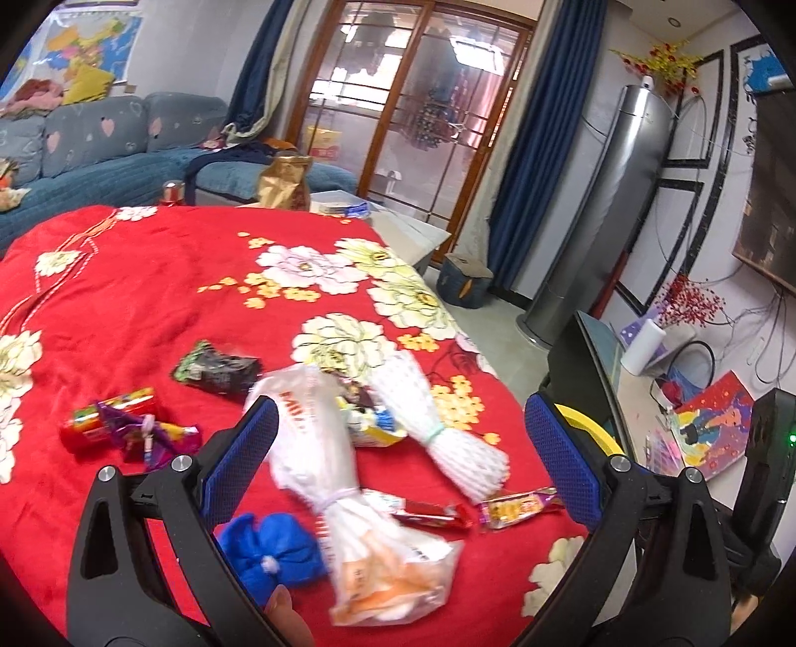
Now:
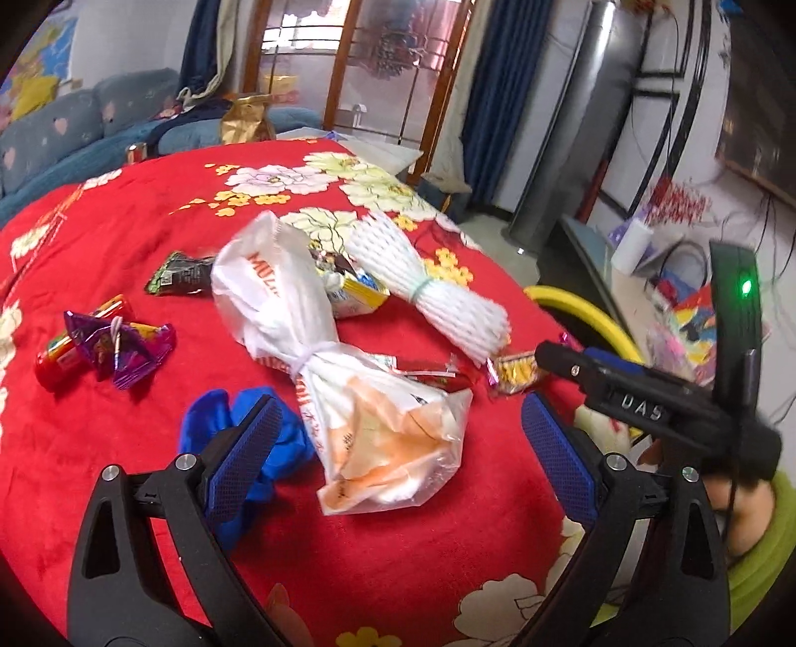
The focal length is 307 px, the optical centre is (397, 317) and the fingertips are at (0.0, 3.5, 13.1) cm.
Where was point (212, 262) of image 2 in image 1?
[241, 371]
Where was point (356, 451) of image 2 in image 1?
[364, 584]
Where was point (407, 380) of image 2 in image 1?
[411, 530]
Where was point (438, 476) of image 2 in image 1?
[427, 607]
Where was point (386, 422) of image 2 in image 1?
[391, 569]
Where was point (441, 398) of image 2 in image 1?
[437, 558]
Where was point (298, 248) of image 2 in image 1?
[329, 398]
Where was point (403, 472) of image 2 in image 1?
[399, 600]
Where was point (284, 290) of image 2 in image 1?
[314, 439]
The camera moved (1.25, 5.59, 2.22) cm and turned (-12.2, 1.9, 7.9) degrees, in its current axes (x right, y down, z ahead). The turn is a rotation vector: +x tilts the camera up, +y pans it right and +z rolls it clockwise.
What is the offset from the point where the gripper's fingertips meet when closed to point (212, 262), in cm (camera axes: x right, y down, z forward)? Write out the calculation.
Same point in image 1: (241, 371)
Lens distortion: too large to triangulate
Depth ≈ 21.5 cm
Right of the camera ≈ -15.1 cm
Down from the camera ≈ -4.5 cm
Offset = (right, down, depth) - fingertips = (-15.1, -4.5, 21.5) - (0.0, 3.5, 13.1) = (-15.1, -8.0, 8.4) cm
Between the fingers? no
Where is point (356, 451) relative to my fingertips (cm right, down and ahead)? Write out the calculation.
Same point in image 1: (364, 584)
Lens distortion: too large to triangulate
Depth ≈ 11.2 cm
Right of the camera ≈ -1.6 cm
Down from the camera ≈ 5.3 cm
Offset = (right, down, depth) - fingertips = (-1.6, 5.3, 11.2) - (0.0, 3.5, 13.1) = (-1.6, 1.8, -1.9) cm
Between the fingers? maybe
